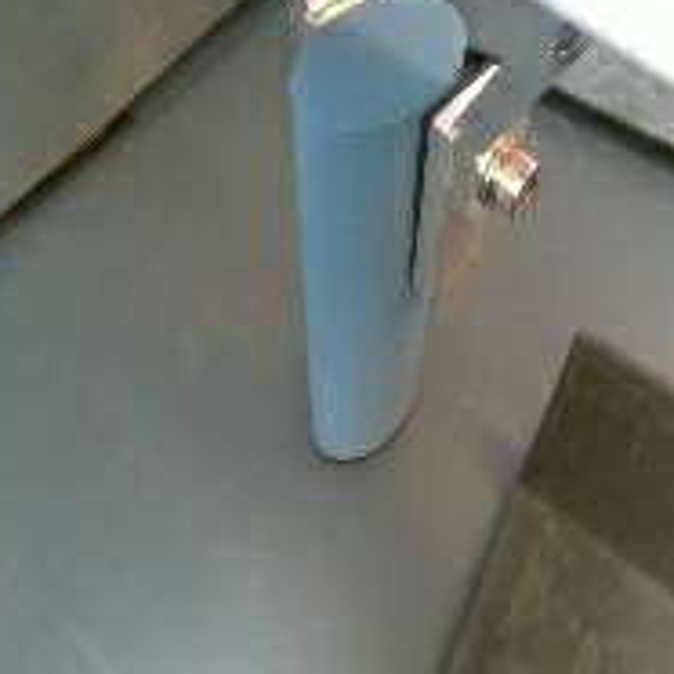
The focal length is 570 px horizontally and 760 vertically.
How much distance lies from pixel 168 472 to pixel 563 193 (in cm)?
18.4

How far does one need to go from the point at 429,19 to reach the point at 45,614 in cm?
16.1

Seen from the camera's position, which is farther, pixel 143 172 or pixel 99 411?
pixel 143 172

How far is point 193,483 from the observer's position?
185mm

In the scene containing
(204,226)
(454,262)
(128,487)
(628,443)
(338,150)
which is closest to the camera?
(338,150)

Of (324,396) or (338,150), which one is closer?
(338,150)

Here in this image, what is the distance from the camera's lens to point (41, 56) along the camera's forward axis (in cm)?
23.9

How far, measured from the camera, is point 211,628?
0.165m

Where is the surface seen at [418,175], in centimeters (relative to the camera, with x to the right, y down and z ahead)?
(1.8, -2.7, 12.5)

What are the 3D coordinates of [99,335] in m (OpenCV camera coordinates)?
(-0.087, -0.001, 0.211)

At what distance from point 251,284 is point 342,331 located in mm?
79

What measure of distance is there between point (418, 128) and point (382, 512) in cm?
9.7

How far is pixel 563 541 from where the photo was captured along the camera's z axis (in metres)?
0.168

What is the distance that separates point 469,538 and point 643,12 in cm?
13.6

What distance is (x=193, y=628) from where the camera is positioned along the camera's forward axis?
16.4cm

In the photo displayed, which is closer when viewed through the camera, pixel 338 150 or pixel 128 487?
pixel 338 150

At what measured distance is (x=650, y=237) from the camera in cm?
23.4

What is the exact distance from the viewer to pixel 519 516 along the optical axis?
17.2cm

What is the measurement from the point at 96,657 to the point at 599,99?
0.852 ft

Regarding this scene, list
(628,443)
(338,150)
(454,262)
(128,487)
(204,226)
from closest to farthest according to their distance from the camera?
(338,150) < (454,262) < (628,443) < (128,487) < (204,226)

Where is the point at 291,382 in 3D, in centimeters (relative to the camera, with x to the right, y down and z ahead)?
(-1.6, 1.2, 20.2)

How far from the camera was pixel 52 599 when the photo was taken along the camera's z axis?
0.552 feet

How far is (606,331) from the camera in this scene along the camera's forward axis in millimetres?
212
